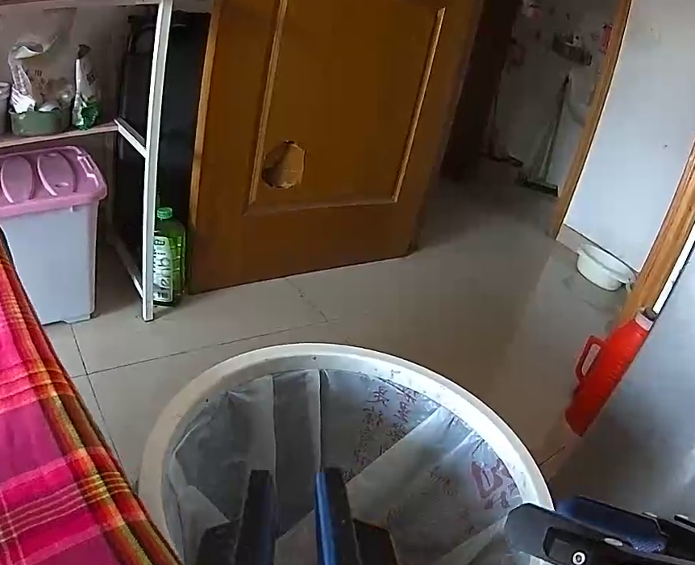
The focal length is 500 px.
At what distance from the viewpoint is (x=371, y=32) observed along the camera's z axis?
3.679 ft

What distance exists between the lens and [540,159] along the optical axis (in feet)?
11.011

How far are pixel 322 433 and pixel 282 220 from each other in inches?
37.18

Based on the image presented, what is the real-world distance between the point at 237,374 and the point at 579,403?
1.003 m

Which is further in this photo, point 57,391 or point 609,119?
point 609,119

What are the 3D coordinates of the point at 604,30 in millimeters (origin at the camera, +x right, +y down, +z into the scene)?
(1794, -1790, 2784)

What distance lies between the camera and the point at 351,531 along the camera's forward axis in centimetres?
8.7

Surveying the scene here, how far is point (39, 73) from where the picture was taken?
0.853m

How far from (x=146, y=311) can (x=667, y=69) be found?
2.302 meters

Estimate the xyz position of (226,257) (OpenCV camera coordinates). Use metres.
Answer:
(-0.294, -0.064, 1.199)

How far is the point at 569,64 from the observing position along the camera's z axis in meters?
3.101

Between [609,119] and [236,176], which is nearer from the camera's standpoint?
[236,176]

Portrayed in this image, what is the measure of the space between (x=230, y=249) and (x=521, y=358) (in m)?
0.838

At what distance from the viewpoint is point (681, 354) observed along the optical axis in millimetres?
515

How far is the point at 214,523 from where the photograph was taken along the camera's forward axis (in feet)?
0.990

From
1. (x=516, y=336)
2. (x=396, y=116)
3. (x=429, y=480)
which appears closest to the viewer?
(x=429, y=480)

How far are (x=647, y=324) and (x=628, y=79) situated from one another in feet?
5.267

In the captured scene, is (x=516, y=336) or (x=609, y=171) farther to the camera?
(x=609, y=171)

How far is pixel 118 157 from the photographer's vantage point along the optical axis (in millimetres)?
1162

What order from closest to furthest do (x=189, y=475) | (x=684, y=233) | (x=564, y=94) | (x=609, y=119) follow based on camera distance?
(x=189, y=475) → (x=684, y=233) → (x=609, y=119) → (x=564, y=94)

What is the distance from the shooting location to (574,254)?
91.04 inches

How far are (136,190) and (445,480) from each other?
1.035m

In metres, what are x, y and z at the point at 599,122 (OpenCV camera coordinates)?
(1.206, -0.794, 2.072)
